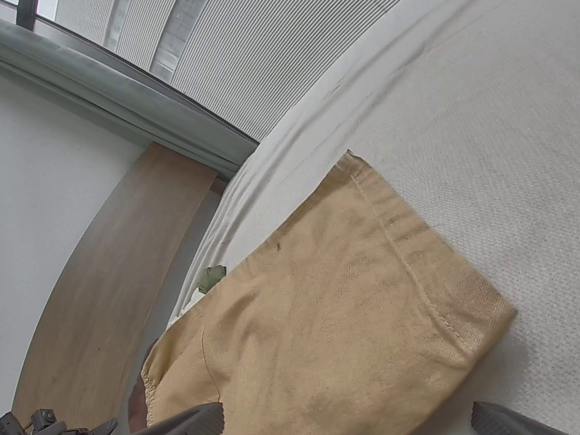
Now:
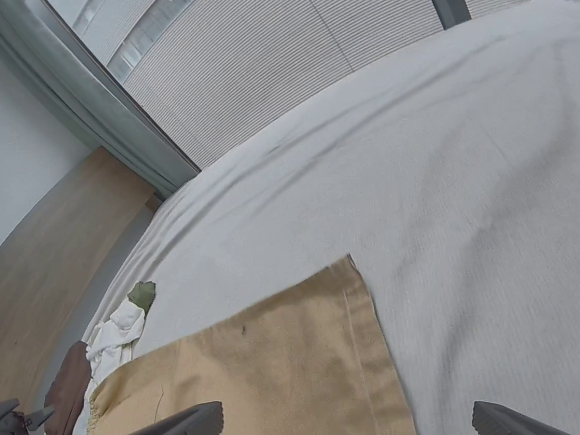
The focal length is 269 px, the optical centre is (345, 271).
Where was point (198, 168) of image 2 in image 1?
[257, 142]
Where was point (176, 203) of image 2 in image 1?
[240, 179]
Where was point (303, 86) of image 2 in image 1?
[352, 27]
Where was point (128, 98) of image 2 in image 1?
[169, 88]
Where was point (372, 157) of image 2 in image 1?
[491, 41]
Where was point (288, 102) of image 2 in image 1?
[339, 48]
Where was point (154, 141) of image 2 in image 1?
[205, 124]
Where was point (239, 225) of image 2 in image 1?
[312, 176]
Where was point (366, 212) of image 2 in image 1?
[525, 100]
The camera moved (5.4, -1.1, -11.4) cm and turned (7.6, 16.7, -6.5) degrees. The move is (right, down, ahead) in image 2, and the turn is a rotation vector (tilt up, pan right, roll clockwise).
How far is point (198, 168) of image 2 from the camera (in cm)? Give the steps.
Match in image 1: (257, 142)
Lens distortion: too large to triangulate
Depth by eye ≈ 122.6 cm
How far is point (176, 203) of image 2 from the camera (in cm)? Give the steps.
Match in image 1: (240, 179)
Lens distortion: too large to triangulate
Depth by eye ≈ 99.6 cm
